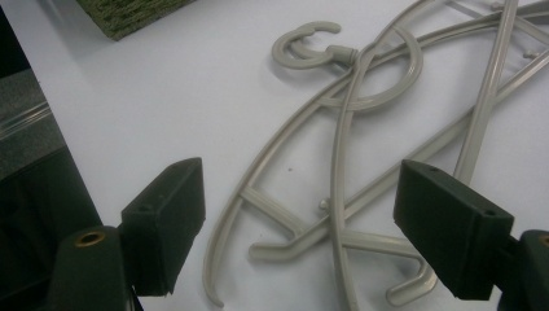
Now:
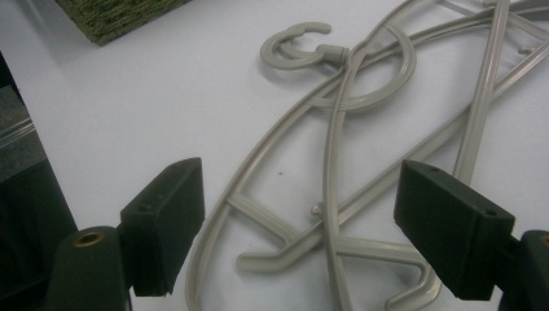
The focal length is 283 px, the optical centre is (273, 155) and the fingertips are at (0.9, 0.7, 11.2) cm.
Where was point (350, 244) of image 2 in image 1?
[354, 237]
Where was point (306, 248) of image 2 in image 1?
[313, 240]
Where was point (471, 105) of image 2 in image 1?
[475, 108]
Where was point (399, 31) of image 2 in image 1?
[407, 33]
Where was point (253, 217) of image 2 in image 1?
[264, 210]
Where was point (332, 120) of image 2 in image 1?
[340, 120]
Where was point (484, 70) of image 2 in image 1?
[489, 73]
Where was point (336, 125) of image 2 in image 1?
[344, 124]
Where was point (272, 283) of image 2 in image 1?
[281, 271]
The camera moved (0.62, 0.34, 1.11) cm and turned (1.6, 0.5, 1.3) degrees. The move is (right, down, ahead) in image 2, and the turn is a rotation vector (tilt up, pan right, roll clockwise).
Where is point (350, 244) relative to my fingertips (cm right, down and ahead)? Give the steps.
Same point in image 1: (354, 237)
Lens distortion: small
With the camera's turn undone = (354, 237) rotated by (-1.6, -0.5, -1.3) degrees = (354, 244)
Shift in x = 354 - 350 = 4 px, too small to triangulate
Estimated depth ≈ 16.4 cm
Right of the camera = (x - centre x) × depth / focal length = (350 - 273) × 16.4 / 283 = 4.5 cm
Down from the camera = (y - centre y) × depth / focal length = (244 - 155) × 16.4 / 283 = 5.2 cm
Offset = (right, down, depth) - fingertips = (4.5, 5.2, 16.4) - (0.9, 0.7, 11.2) = (3.6, 4.5, 5.2) cm
Is that point where the fingertips would close? no
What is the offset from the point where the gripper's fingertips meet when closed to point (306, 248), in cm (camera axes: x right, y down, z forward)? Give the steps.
Same point in image 1: (313, 240)
Lens distortion: small
With the camera's turn undone = (313, 240) rotated by (-1.6, -0.5, -1.3) degrees = (313, 248)
Shift in x = 313 - 306 = 7 px, too small to triangulate
Estimated depth ≈ 16.8 cm
Right of the camera = (x - centre x) × depth / focal length = (306 - 273) × 16.8 / 283 = 2.0 cm
Down from the camera = (y - centre y) × depth / focal length = (248 - 155) × 16.8 / 283 = 5.5 cm
Offset = (right, down, depth) - fingertips = (2.0, 5.5, 16.8) - (0.9, 0.7, 11.2) = (1.1, 4.8, 5.6) cm
Is that point where the fingertips would close? no
